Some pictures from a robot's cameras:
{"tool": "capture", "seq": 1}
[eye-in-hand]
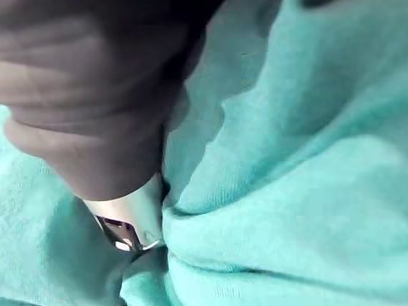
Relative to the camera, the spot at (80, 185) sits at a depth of 2.4 inches.
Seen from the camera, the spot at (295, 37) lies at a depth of 2.0 inches.
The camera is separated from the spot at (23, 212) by 2.6 inches.
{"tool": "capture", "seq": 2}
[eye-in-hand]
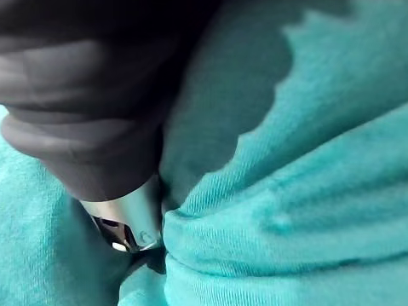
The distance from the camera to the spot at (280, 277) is 2.6 inches.
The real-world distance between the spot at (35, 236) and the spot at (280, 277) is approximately 2.7 inches.
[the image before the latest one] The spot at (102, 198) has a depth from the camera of 2.6 inches.
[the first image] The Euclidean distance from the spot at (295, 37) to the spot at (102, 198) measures 2.2 inches.
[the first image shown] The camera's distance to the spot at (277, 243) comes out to 2.2 inches.
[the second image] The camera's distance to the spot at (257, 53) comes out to 2.5 inches.
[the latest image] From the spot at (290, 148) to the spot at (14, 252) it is 3.3 inches.
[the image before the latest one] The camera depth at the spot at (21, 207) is 2.6 inches.
